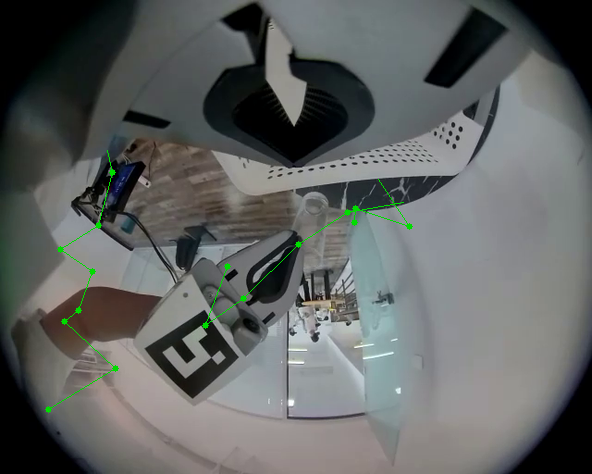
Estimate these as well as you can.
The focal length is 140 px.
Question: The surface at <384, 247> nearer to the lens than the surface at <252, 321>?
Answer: no

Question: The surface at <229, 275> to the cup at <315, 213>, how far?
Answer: around 0.143 m

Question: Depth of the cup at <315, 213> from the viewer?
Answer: around 0.207 m

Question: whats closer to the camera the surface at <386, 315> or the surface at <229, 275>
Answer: the surface at <229, 275>

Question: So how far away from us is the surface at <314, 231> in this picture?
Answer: around 0.189 m

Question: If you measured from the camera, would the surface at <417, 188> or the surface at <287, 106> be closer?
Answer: the surface at <287, 106>

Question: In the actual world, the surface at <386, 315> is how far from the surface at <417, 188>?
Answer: around 0.954 m

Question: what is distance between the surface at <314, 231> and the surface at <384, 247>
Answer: around 1.012 m

